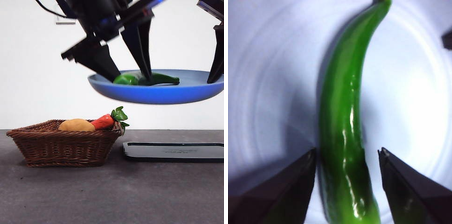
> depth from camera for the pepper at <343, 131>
4.7 inches.
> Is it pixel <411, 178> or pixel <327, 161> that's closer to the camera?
Pixel <411, 178>.
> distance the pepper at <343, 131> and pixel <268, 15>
2.8 inches.
